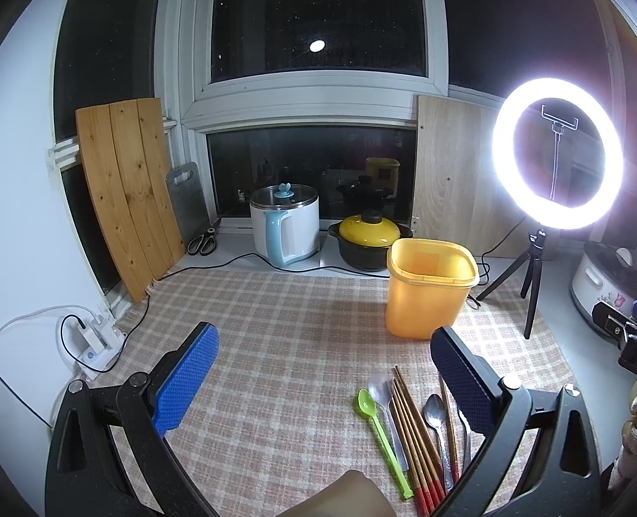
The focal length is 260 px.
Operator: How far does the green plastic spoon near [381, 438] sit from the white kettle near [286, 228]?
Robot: 44.0 centimetres
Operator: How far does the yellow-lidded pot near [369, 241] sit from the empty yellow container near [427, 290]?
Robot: 22.3 centimetres
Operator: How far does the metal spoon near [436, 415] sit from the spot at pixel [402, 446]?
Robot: 6.7 centimetres
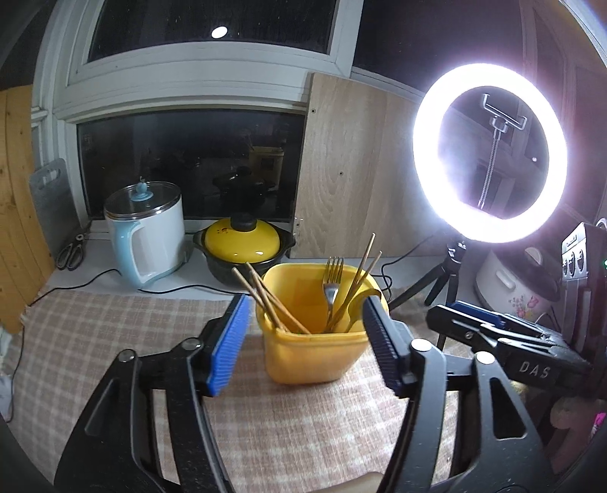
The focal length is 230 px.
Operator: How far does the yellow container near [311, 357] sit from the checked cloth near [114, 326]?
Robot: 33.0 centimetres
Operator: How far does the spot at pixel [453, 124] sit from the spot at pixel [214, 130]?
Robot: 46.7 centimetres
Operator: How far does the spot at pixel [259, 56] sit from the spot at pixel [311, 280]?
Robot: 42.1 centimetres
